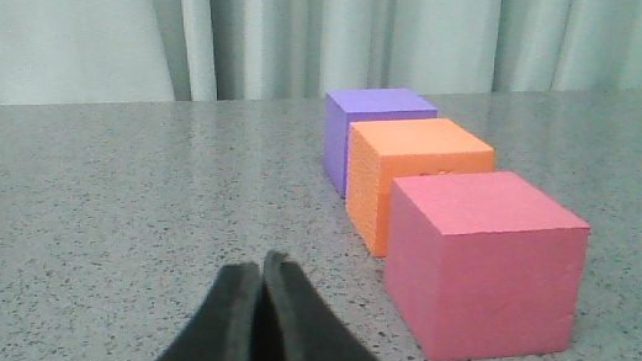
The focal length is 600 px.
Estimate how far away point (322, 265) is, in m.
0.322
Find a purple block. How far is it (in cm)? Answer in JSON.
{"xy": [349, 106], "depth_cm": 39.7}
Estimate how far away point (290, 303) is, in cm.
10.0
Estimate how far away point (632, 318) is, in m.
0.276
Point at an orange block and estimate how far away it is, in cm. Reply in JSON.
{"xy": [390, 149], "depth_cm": 31.8}
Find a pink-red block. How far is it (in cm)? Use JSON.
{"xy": [486, 258], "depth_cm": 23.3}
